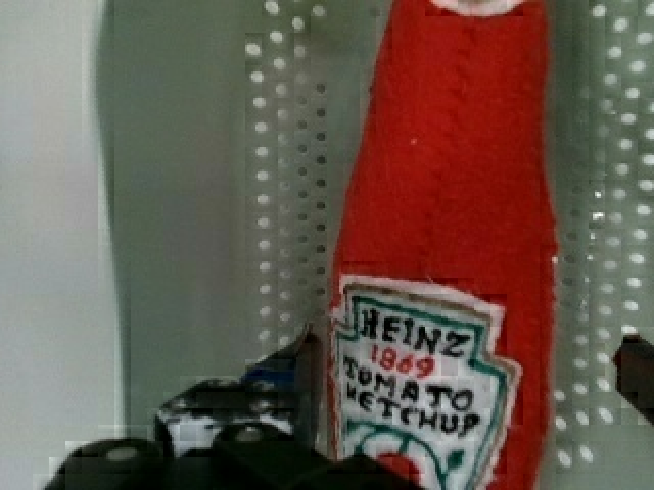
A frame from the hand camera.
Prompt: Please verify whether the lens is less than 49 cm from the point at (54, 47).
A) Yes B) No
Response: A

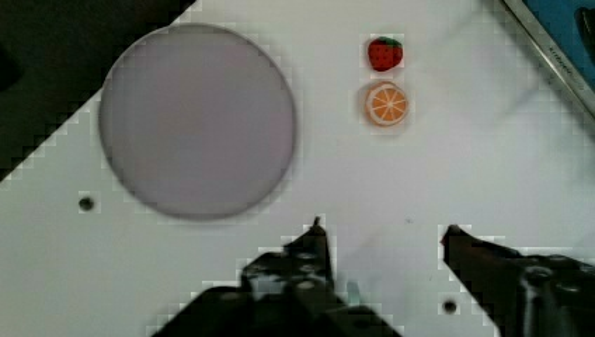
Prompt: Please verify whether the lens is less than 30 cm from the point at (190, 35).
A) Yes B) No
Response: B

